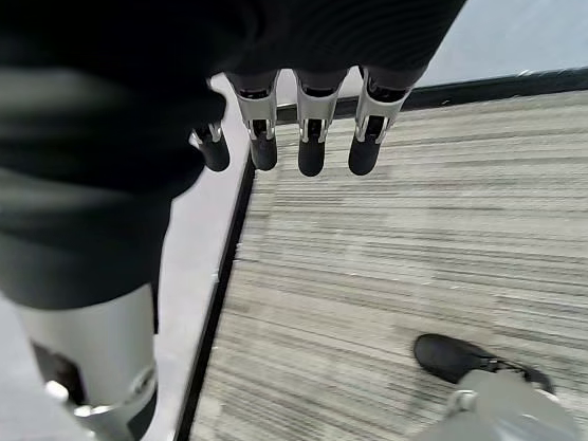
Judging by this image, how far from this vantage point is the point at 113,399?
70mm

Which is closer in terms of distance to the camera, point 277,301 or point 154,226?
point 154,226

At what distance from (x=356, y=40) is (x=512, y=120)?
67.1 centimetres

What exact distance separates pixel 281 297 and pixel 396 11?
27.12 inches

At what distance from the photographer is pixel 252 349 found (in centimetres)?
71.6

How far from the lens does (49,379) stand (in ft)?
0.224

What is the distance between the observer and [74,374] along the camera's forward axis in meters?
0.065

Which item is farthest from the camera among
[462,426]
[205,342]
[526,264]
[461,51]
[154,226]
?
[205,342]

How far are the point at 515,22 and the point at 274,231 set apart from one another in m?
0.567

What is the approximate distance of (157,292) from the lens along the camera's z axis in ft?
0.274

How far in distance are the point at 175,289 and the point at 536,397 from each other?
0.538m

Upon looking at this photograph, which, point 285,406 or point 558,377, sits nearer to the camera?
point 558,377

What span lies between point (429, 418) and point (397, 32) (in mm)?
591

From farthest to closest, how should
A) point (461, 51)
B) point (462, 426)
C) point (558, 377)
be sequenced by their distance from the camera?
point (461, 51) → point (558, 377) → point (462, 426)

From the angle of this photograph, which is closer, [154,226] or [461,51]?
[154,226]

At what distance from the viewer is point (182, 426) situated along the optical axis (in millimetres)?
660

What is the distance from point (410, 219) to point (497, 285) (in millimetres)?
180

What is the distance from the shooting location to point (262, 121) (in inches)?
6.11

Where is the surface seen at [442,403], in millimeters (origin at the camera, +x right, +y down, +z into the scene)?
(232, 286, 510)

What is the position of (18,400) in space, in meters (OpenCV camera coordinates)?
(-0.352, 0.230, 0.404)

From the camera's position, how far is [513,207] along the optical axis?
56.7 cm

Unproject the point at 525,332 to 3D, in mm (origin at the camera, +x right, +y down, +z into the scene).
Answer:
(344, 168, 498)

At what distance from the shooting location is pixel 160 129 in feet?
0.196
